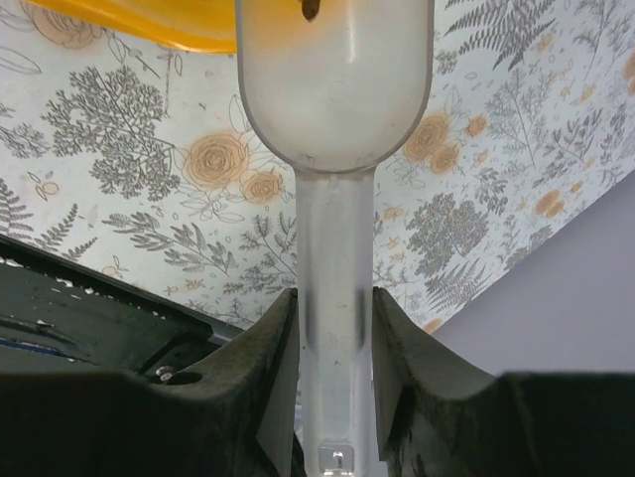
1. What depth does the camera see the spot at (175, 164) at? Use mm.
Its depth is about 261 millimetres.
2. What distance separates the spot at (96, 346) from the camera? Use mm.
330 millimetres.
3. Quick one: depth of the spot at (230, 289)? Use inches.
14.3 inches.
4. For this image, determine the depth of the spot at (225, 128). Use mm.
I'd say 260 millimetres.
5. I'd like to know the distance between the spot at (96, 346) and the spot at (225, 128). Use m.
Estimated: 0.198 metres.
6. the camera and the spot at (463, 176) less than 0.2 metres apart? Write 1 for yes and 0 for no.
0
